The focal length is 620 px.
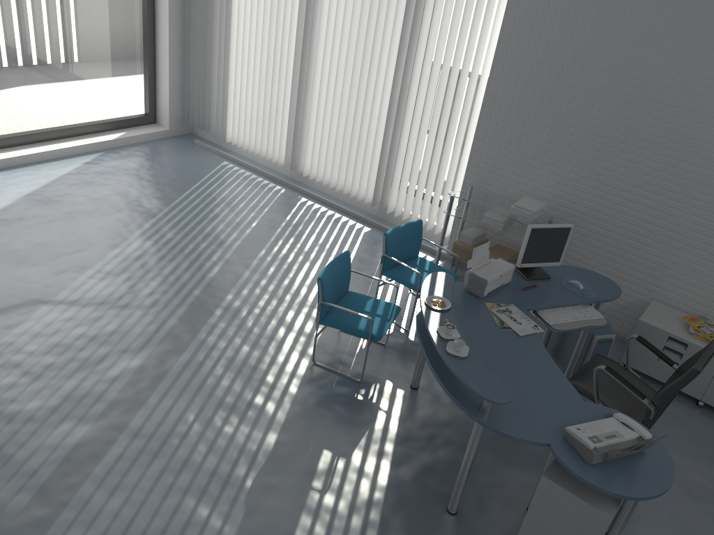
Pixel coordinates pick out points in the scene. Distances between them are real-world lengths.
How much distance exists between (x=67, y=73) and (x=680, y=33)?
6.21 metres

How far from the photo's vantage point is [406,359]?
4.68 m

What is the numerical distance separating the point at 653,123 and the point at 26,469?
15.7 feet

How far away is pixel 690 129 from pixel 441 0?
241cm

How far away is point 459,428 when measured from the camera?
4107 millimetres

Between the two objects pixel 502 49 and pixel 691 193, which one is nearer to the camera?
pixel 691 193

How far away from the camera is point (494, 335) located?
12.3 feet

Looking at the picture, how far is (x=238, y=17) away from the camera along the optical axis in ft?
22.9

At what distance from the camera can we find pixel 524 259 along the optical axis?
4.37m

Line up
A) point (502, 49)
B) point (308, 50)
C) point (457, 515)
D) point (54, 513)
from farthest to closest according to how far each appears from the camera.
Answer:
point (308, 50) > point (502, 49) > point (457, 515) > point (54, 513)

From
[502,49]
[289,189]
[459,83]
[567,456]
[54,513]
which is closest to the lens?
[567,456]

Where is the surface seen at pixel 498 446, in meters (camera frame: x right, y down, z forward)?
(0.92, 1.16, 4.01)

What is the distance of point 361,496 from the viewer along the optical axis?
138 inches

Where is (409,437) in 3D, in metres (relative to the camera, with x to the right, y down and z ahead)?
(0.34, 1.09, 3.97)

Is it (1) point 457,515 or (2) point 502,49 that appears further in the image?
(2) point 502,49

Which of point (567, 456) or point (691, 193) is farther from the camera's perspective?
point (691, 193)

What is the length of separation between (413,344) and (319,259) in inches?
56.4

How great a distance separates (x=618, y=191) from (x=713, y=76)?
41.4 inches

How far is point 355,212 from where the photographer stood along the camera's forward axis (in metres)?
6.89

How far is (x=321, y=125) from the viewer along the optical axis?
6861 millimetres

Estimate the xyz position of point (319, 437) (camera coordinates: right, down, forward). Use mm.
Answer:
(-232, 1061, 3848)

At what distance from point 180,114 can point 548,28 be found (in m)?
4.99

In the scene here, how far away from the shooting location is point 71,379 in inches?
157
